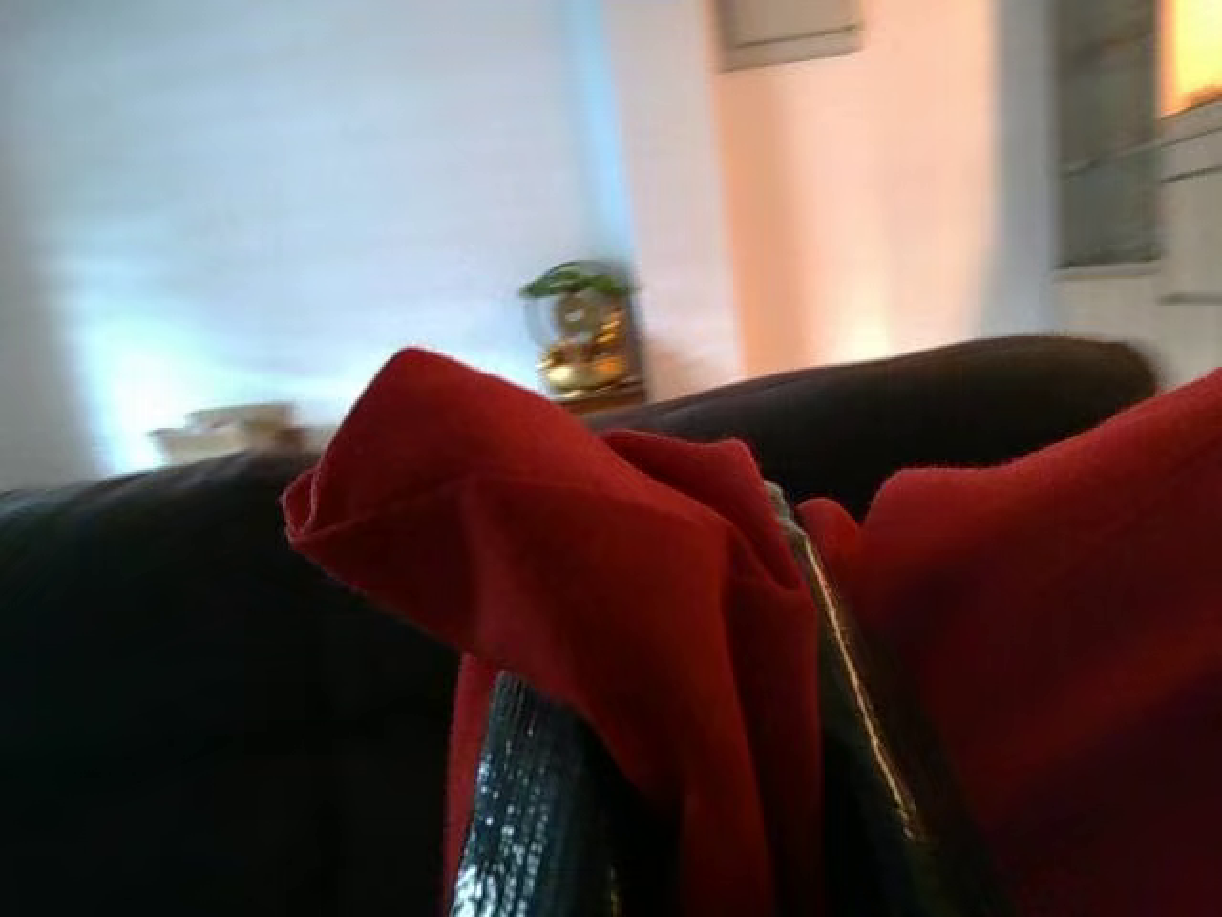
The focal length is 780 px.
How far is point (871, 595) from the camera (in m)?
0.080
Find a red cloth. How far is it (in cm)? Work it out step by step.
Pixel: (617, 568)
Edge pixels: (317, 563), (816, 708)
Apparent size = √((816 - 317)² + (708 - 563)²) = 520 px
Actual size ≈ 4.1 cm
Depth = focal length · actual size / apparent size = 780 · 4.1 / 520 = 6.1 cm
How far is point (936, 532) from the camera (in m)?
0.081
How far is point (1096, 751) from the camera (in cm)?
7.1
